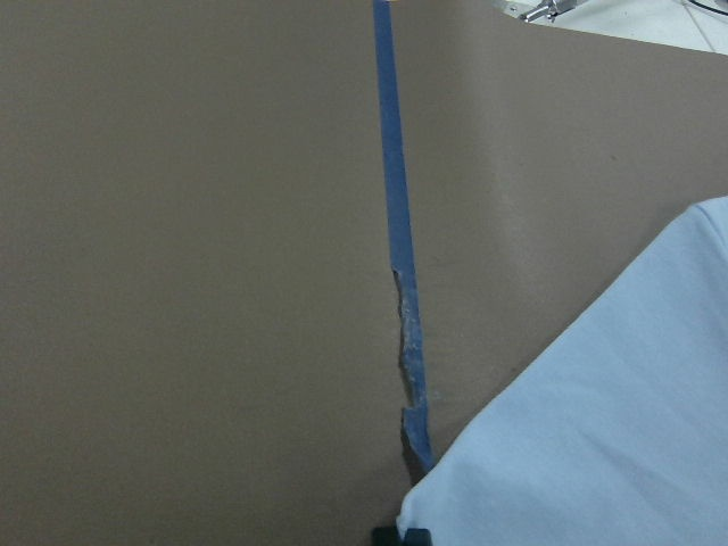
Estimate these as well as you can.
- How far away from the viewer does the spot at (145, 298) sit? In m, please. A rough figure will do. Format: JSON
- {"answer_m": 0.19}
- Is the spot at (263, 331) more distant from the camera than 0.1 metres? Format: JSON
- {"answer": true}
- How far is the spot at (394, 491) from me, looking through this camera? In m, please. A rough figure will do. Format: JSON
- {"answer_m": 0.17}
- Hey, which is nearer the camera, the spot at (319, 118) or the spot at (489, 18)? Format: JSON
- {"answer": "spot at (319, 118)"}
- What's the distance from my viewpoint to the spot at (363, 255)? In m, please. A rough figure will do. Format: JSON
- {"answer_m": 0.22}
